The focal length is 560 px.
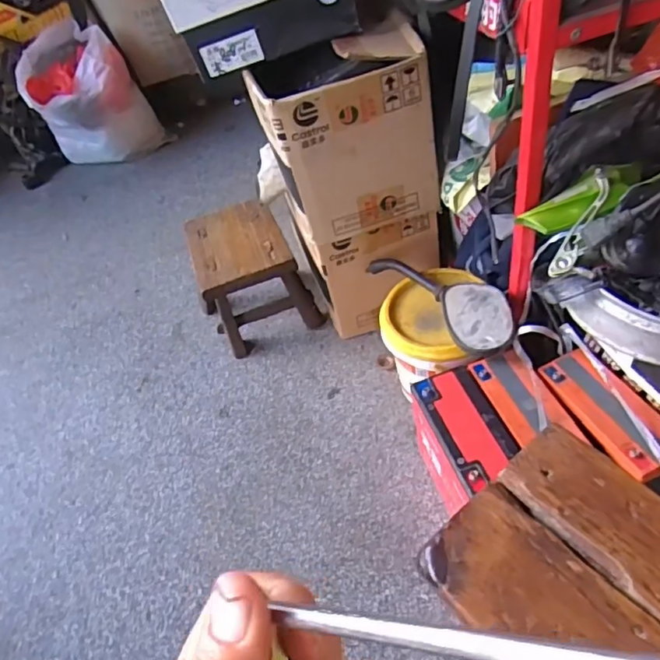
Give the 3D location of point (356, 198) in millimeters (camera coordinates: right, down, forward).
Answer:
(39, -190, 807)

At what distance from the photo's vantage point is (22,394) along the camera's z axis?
1.092 metres

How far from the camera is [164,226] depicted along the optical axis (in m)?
1.419

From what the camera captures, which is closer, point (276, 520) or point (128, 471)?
point (276, 520)

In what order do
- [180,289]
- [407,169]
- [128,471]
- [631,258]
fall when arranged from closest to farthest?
[631,258], [407,169], [128,471], [180,289]

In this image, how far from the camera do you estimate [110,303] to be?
1.247 meters

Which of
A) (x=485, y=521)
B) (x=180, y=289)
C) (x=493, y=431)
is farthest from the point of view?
(x=180, y=289)

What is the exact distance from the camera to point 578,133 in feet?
2.143

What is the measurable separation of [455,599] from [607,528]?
104mm

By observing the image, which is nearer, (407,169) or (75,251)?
(407,169)

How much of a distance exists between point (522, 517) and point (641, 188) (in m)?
0.400

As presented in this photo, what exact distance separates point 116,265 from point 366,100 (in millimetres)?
863

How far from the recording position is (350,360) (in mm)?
1005

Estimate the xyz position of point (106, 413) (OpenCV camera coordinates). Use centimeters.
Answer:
(-41.1, 15.4, 103.0)

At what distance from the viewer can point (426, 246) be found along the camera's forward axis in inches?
36.69

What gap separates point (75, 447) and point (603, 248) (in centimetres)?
88.4

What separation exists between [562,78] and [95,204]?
126.9 centimetres

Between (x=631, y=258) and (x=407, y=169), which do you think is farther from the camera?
(x=407, y=169)

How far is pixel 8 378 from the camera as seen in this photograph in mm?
1128

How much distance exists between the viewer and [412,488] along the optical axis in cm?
81.9

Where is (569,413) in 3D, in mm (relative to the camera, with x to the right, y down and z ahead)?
(289, 101, 677)

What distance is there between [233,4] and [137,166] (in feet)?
3.488

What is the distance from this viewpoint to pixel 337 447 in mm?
892
